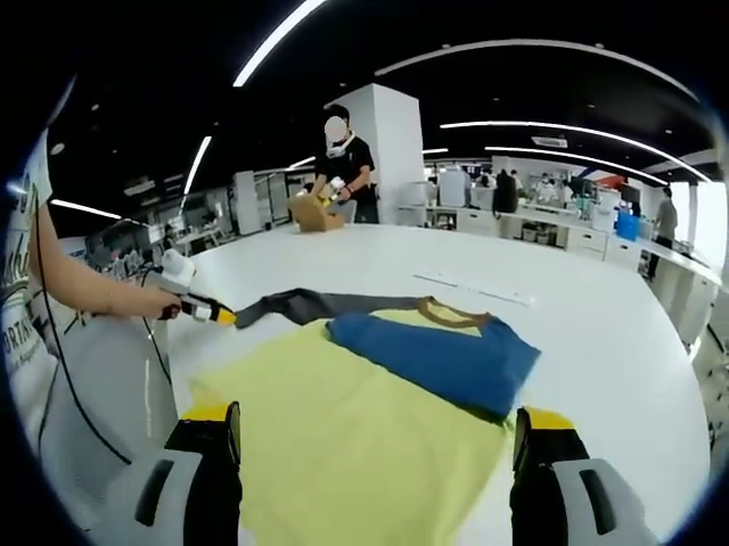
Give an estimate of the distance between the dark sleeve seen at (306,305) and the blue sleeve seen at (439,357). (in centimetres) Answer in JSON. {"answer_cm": 29.6}
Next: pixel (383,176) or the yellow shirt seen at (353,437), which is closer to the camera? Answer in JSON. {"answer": "yellow shirt seen at (353,437)"}
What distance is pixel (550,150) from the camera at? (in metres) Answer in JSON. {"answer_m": 3.856}
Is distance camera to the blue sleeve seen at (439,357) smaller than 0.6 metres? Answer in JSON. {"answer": true}
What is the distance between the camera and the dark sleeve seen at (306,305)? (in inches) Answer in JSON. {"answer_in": 19.1}
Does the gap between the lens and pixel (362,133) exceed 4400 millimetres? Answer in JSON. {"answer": false}
